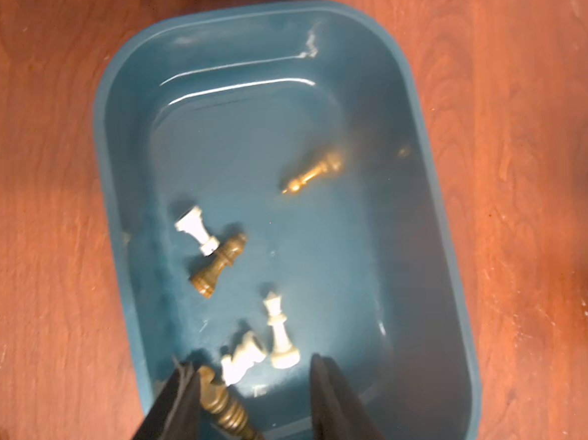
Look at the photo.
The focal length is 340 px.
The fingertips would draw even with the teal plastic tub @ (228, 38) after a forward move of 0.139 metres.
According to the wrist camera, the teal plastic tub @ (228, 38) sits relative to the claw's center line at 0.068 metres up.
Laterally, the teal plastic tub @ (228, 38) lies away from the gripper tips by 0.018 metres to the left.
